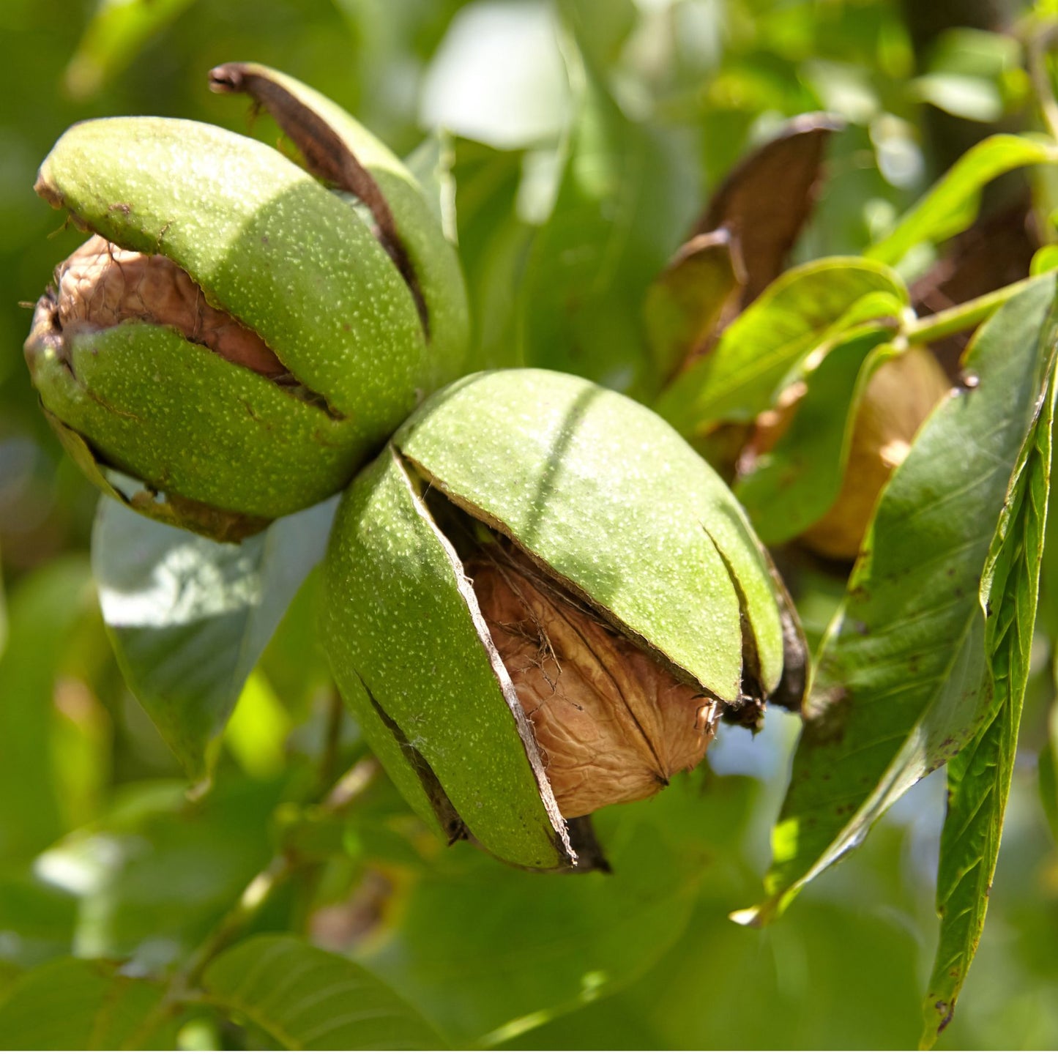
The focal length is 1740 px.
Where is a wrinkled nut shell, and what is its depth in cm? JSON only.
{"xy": [589, 694], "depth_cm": 18.2}
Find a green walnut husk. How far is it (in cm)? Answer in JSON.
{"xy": [547, 611], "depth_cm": 18.2}
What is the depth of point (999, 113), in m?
0.258
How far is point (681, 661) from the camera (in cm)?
17.4
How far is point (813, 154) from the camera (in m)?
0.231
